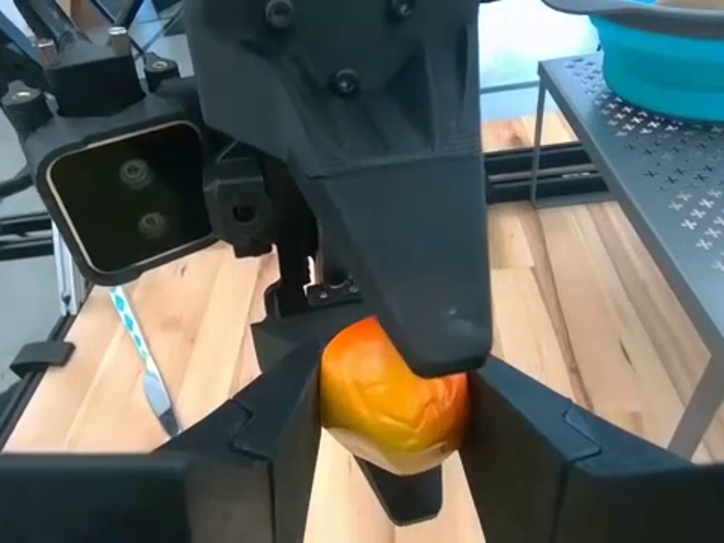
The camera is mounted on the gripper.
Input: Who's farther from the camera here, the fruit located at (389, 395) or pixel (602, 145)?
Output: pixel (602, 145)
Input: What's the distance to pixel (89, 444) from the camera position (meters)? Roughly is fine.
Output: roughly 0.39 m
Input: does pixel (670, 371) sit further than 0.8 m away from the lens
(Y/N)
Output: N
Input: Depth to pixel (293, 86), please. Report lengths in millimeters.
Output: roughly 88 mm
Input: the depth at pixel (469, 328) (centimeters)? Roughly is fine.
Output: roughly 7 cm
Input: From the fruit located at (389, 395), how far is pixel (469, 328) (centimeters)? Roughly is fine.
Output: roughly 2 cm
